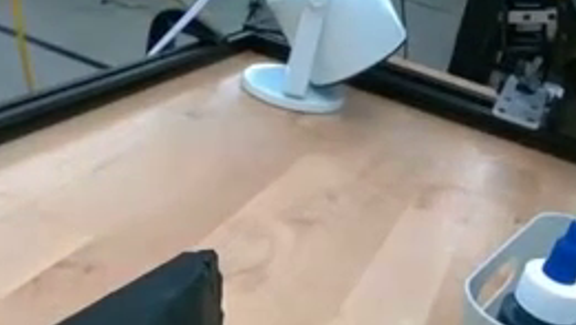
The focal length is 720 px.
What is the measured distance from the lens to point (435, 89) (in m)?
0.772

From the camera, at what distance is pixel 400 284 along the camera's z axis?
1.434ft

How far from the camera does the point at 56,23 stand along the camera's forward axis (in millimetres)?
2960

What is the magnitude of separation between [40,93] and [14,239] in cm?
17.6

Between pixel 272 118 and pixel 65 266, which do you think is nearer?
pixel 65 266

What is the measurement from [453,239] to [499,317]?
0.203 metres

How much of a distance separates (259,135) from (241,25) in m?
0.243

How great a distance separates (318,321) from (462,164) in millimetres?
293

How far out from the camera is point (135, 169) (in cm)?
50.0

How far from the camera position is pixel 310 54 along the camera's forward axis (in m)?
0.644

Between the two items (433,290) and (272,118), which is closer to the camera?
(433,290)

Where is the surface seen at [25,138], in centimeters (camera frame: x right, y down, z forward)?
(-17.6, -1.7, 50.5)

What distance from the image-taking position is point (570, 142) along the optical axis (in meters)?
0.703

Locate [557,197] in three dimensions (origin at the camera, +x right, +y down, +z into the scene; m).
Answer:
(0.237, 0.031, 0.607)

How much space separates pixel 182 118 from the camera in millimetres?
593

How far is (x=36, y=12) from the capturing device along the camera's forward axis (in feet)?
10.021

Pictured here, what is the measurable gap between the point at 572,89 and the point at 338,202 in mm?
320

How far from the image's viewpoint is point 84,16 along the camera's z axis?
312.4cm

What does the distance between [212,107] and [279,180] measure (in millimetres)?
128

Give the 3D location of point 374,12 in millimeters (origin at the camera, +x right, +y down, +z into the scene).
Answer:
(78, -133, 627)
